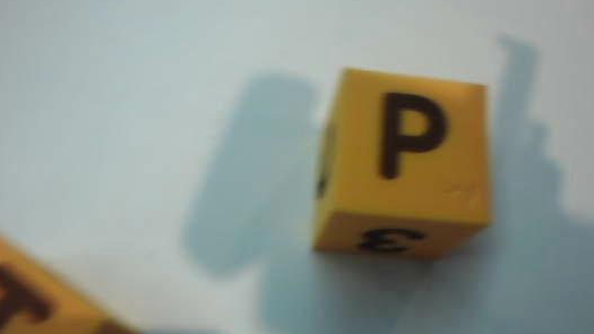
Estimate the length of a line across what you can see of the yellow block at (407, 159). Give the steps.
Real span ≈ 6.6 cm
Opposite edges: (398, 256), (416, 77)
Span in pixels = √((416 - 398)² + (256 - 77)²) = 180 px
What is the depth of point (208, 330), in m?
0.184
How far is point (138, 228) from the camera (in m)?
0.193
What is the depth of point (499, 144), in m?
0.226
